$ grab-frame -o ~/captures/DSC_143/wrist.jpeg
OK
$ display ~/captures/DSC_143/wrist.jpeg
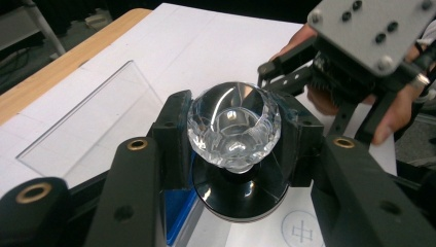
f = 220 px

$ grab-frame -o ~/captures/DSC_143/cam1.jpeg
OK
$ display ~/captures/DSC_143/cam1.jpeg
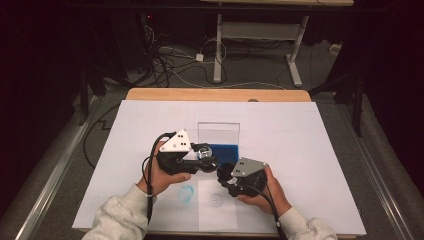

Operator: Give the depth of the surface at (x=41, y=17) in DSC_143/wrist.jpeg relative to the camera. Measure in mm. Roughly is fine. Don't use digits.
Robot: One thousand three hundred sixty-two millimetres.
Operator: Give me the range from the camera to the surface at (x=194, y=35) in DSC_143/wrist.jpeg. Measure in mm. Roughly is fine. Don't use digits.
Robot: Four hundred fifty-one millimetres.
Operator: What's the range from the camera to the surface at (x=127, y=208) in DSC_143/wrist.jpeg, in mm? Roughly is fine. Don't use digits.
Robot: Fifty-three millimetres.
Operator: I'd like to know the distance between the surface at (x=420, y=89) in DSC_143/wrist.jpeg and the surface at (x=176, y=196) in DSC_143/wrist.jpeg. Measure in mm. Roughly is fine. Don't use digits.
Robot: Two hundred twenty-eight millimetres.
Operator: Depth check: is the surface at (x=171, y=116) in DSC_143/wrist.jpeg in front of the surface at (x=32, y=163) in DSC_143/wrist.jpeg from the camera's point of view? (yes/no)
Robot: Yes.
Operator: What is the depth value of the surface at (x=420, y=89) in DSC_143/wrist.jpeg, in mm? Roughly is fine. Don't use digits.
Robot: One hundred seventy-three millimetres.
